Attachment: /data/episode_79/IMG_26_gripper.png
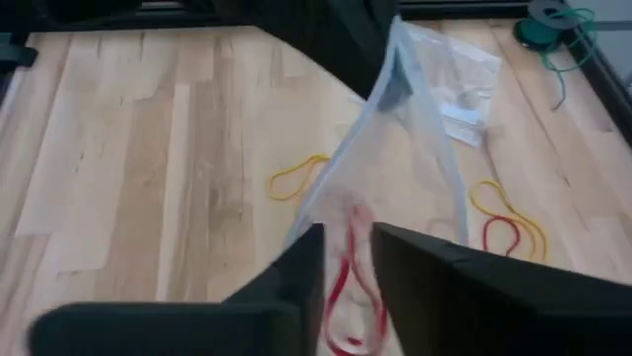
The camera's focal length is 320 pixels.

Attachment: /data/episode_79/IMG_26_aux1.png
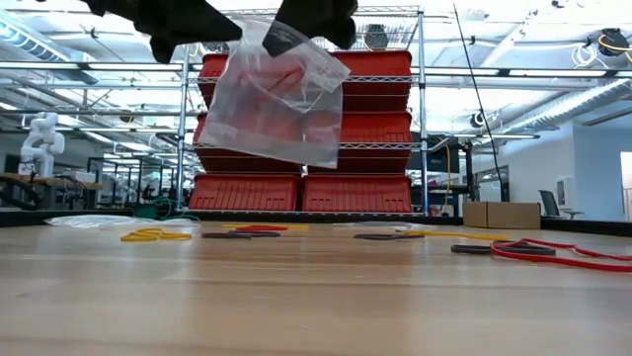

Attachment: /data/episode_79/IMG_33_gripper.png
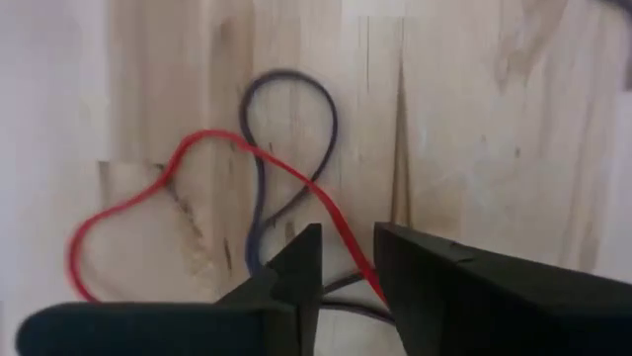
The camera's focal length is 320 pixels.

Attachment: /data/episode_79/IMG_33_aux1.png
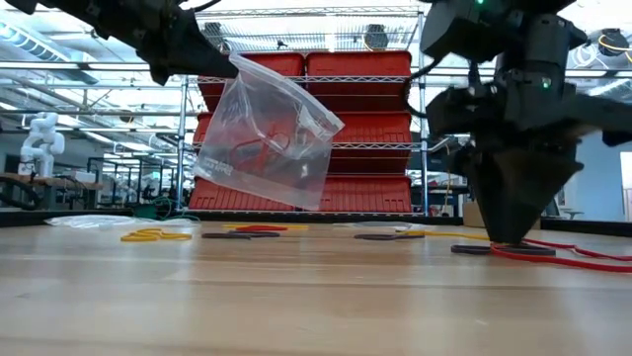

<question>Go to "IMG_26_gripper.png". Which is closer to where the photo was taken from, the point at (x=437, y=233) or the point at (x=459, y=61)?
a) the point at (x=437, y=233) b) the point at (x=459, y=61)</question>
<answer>a)</answer>
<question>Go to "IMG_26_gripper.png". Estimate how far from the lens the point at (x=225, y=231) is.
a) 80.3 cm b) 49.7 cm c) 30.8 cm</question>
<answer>c)</answer>
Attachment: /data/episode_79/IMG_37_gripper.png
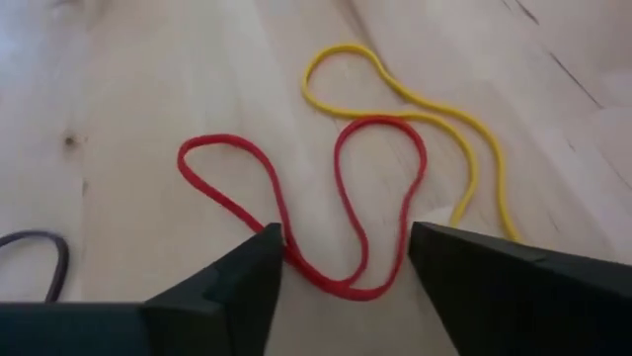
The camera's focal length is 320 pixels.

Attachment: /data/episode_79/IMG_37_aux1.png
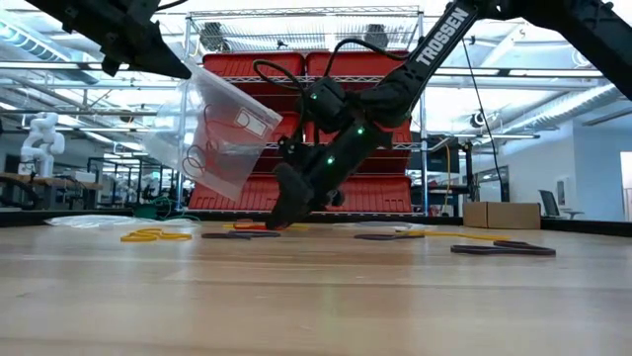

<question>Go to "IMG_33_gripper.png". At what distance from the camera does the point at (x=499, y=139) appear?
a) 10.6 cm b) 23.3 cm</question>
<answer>a)</answer>
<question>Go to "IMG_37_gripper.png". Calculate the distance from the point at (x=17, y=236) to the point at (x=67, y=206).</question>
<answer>1.4 cm</answer>
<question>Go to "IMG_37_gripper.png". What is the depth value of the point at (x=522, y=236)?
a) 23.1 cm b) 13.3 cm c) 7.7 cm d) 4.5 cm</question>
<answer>c)</answer>
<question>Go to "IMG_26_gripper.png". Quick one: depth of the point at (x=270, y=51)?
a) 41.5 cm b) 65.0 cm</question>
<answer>a)</answer>
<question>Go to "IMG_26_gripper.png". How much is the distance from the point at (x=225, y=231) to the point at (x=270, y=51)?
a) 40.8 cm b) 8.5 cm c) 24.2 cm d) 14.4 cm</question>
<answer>c)</answer>
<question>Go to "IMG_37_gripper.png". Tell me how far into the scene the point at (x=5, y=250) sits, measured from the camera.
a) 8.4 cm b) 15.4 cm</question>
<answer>a)</answer>
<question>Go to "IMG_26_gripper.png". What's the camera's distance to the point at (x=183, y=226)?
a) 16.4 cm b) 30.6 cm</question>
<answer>b)</answer>
